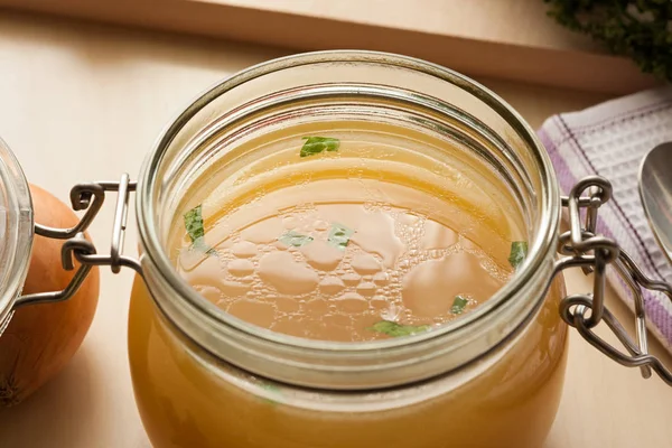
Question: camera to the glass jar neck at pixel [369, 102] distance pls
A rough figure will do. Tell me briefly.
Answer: About 37 cm.

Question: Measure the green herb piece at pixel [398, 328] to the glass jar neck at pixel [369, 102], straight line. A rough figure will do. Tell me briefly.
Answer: It's about 7 cm.

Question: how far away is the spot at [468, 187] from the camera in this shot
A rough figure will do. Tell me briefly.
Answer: The camera is 36 cm from the spot at [468, 187].

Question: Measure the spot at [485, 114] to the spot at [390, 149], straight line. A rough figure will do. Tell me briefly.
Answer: Just about 3 cm.

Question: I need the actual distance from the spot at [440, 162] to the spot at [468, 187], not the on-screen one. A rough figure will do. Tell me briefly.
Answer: approx 1 cm

